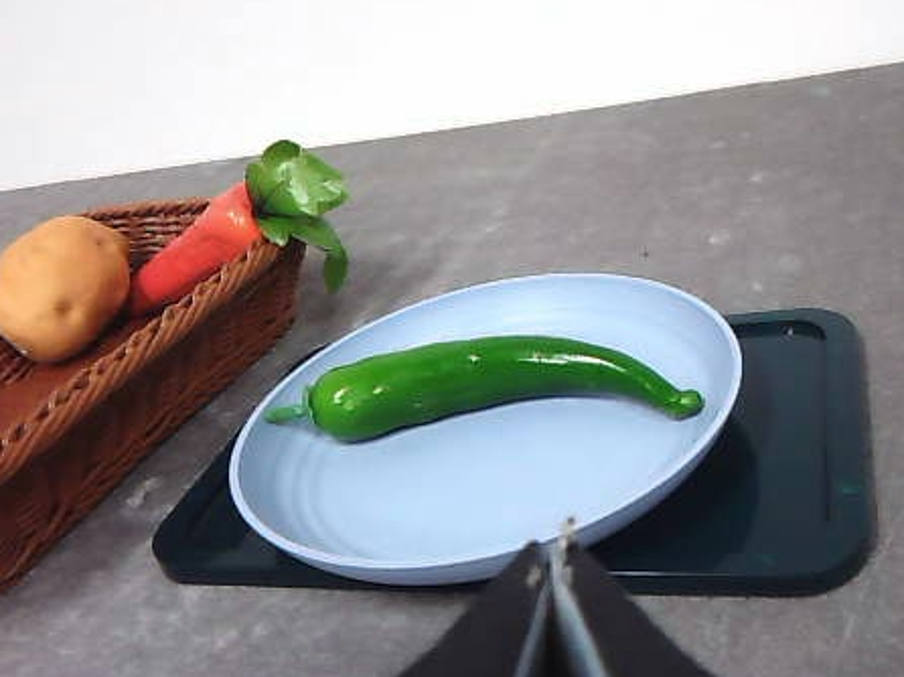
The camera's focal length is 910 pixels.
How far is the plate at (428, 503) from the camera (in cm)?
32.6
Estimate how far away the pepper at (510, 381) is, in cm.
37.1
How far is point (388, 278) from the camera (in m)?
0.549
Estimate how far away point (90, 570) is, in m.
0.365
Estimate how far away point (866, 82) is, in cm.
64.7
